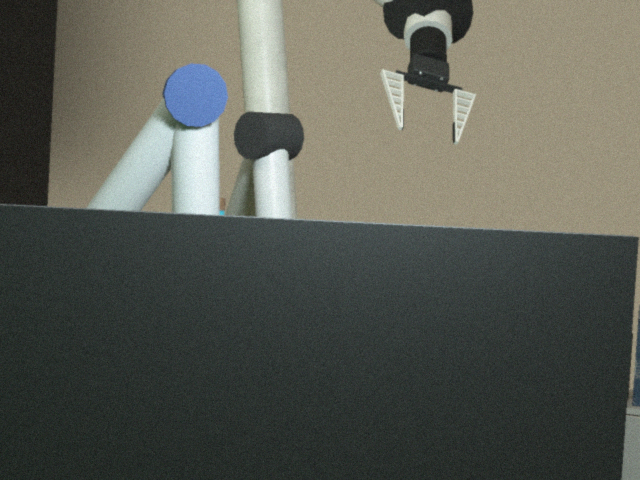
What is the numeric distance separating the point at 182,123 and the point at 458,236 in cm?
65.1

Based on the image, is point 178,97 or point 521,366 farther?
point 178,97

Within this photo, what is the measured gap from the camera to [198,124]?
247.8 cm

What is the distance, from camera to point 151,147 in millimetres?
2515

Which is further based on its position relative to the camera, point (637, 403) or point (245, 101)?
point (637, 403)

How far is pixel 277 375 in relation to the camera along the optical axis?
1936mm

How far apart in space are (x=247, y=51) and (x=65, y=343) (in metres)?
1.176

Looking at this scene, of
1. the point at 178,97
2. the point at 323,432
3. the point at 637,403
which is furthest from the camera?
the point at 637,403

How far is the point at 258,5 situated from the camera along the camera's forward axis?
2989 mm

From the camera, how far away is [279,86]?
298.7 centimetres

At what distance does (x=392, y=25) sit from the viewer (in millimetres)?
2925

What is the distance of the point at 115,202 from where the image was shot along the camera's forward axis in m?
2.543

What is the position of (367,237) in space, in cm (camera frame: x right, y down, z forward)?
(5.0, -0.3, 194.0)

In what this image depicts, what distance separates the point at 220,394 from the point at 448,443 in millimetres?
250

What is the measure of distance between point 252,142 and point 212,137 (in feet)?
0.514

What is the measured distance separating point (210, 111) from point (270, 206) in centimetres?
22.7

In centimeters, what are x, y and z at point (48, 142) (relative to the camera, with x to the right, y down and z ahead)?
(-114.9, -41.3, 783.9)

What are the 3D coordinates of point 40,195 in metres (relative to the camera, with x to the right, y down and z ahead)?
(-1.179, -0.188, 7.815)

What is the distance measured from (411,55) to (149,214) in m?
1.028

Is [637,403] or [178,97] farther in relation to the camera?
[637,403]

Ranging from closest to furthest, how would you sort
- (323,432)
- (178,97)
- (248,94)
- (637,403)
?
(323,432), (178,97), (248,94), (637,403)

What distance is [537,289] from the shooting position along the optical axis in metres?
1.973

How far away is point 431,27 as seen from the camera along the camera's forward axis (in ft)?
9.404
